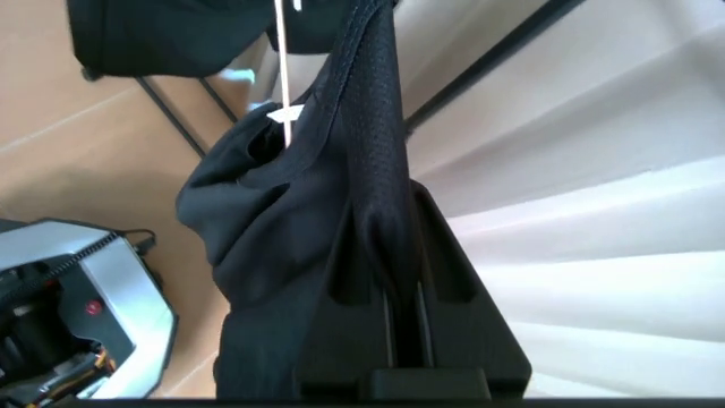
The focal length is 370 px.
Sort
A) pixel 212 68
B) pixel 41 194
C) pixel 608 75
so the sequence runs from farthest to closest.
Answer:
pixel 41 194
pixel 212 68
pixel 608 75

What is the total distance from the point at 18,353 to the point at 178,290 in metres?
0.385

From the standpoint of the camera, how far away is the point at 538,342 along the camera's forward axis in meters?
0.980

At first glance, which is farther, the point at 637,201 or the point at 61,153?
the point at 61,153

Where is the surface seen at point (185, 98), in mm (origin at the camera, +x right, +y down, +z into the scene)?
(-598, -359, 1237)

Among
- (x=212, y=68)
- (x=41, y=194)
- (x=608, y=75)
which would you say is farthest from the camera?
(x=41, y=194)

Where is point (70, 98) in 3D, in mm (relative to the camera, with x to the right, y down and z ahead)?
(-858, -312, 1066)

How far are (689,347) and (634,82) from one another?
45.7 cm

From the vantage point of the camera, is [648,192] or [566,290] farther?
[566,290]

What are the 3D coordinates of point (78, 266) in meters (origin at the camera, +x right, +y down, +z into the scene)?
(-0.646, 0.145, 0.826)

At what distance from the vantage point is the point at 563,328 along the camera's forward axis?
854 mm

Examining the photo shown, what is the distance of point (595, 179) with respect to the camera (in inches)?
22.52

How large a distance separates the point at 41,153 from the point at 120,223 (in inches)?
11.15

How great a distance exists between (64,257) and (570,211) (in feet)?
3.463

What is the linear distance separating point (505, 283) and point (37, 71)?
56.46 inches

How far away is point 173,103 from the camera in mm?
1219

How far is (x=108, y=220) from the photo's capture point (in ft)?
3.515

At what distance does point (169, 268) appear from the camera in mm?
1116

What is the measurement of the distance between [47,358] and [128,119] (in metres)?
0.702

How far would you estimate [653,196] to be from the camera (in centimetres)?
51.1

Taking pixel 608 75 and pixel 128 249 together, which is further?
pixel 128 249

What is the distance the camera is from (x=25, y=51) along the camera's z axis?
40.77 inches

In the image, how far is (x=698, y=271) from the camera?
511mm
